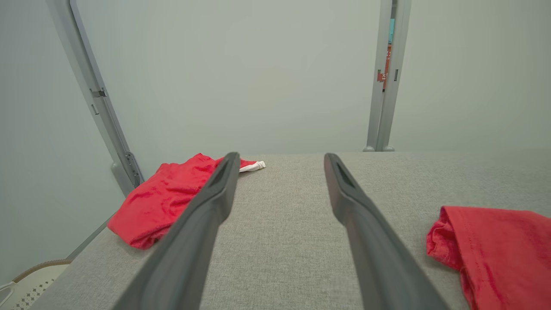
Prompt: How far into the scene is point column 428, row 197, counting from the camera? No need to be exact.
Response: 30 cm

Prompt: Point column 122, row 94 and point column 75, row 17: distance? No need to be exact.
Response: 28 cm

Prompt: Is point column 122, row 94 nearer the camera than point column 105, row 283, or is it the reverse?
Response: point column 105, row 283

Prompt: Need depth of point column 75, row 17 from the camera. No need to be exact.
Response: 66 cm

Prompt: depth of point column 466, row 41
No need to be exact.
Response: 59 cm

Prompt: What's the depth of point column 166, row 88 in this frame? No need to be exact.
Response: 75 cm

